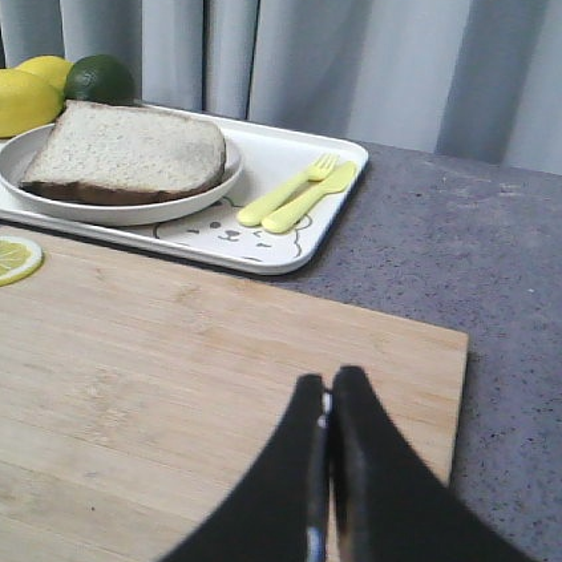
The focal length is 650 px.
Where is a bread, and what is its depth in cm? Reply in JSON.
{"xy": [106, 156], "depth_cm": 50.7}
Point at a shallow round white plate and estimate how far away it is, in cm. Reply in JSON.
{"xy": [15, 157], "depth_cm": 54.5}
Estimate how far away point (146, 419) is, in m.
0.31
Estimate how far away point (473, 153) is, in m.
0.75
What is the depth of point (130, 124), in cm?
53.7
